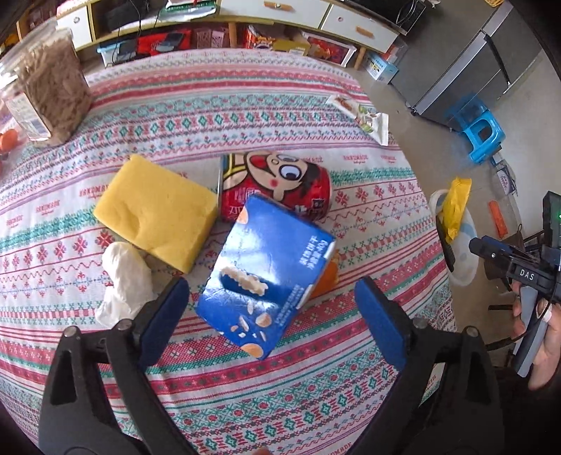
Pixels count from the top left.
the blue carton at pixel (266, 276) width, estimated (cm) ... 5.6
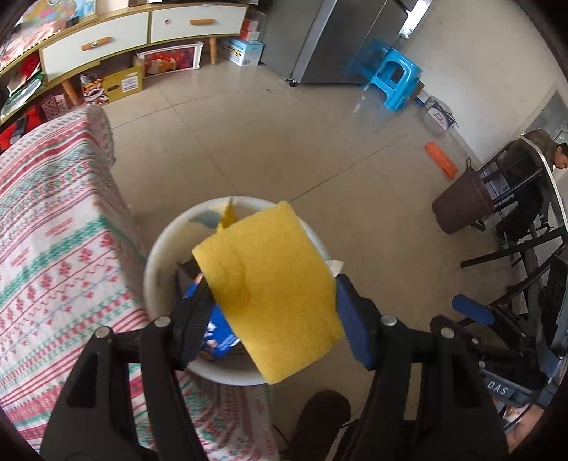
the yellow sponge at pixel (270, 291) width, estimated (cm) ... 5.8
